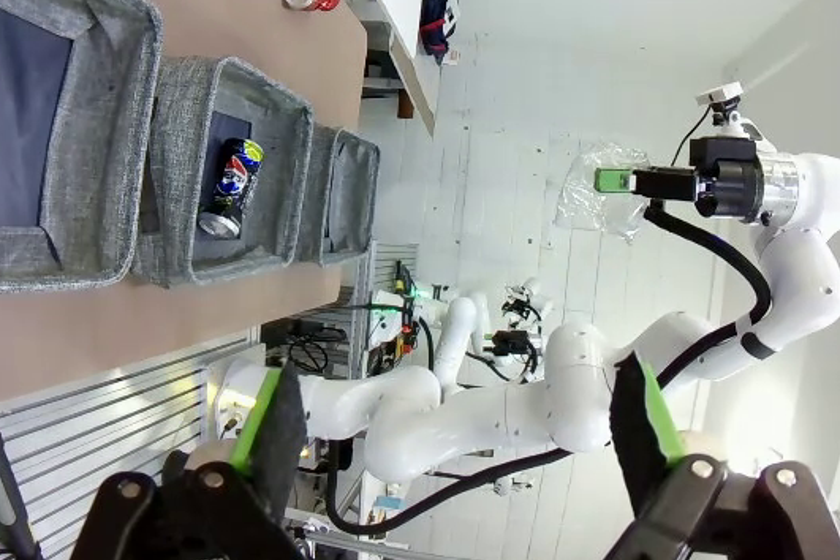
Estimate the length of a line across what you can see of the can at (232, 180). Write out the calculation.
True span ~ 12.0 cm
Edges: (215, 236), (246, 139)
Span in the image = sqrt((246 - 215)**2 + (236 - 139)**2) = 102 px
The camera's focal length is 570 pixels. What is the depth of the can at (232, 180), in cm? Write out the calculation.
Depth = focal length * true span / span in the image = 570 * 12.0 / 102 = 67.1 cm
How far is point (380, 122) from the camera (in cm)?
379.9
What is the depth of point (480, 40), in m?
3.695
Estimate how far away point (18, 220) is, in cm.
36.0
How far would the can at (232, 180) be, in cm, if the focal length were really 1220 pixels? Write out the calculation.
Depth = focal length * true span / span in the image = 1220 * 12.0 / 102 = 143.5 cm
